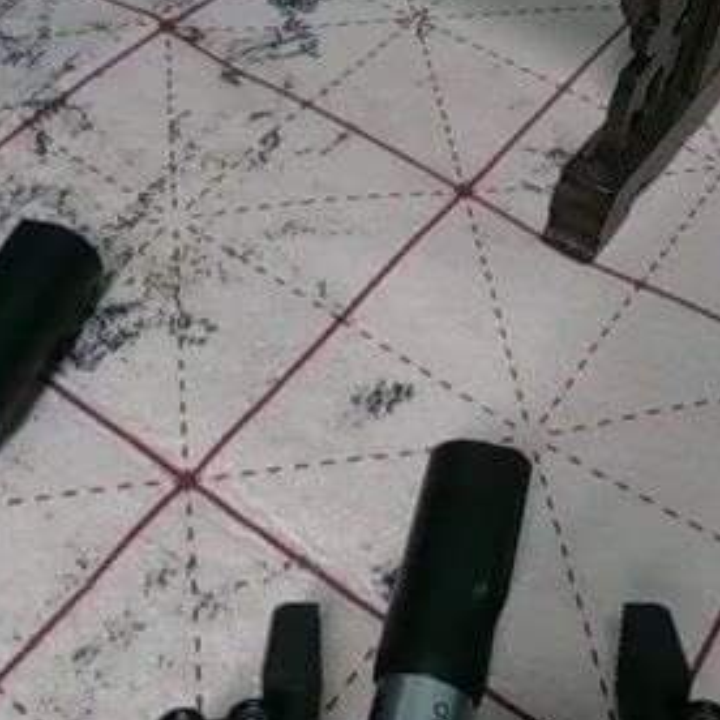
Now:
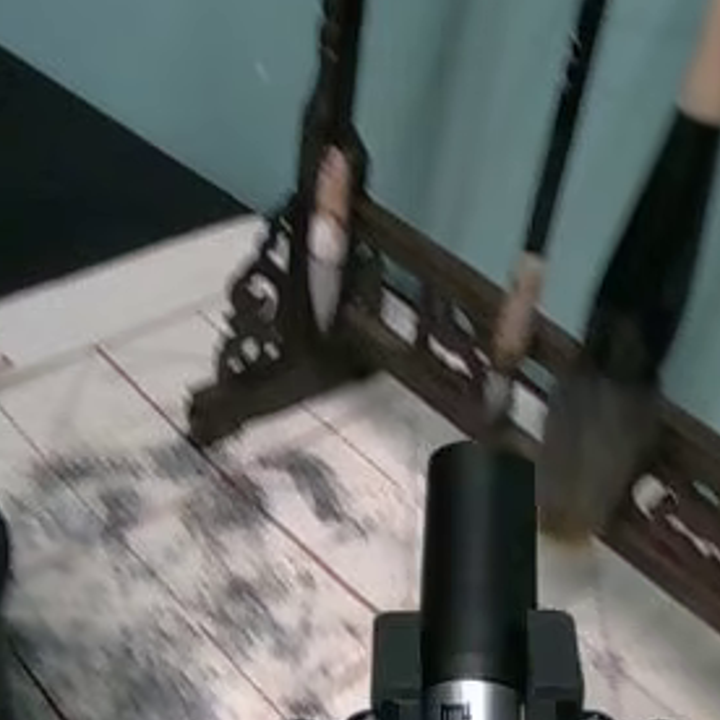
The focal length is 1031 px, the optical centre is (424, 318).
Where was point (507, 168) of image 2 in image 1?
out of view
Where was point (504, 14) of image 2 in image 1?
out of view
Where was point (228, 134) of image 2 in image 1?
out of view
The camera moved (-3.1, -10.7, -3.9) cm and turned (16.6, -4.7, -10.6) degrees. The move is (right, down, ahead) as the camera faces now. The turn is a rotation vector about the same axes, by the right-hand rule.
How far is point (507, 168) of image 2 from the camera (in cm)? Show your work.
Match in image 1: out of view, so can't triangulate
Estimated depth ≈ 44.3 cm
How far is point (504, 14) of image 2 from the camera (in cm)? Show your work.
Match in image 1: out of view, so can't triangulate
Estimated depth ≈ 41.3 cm
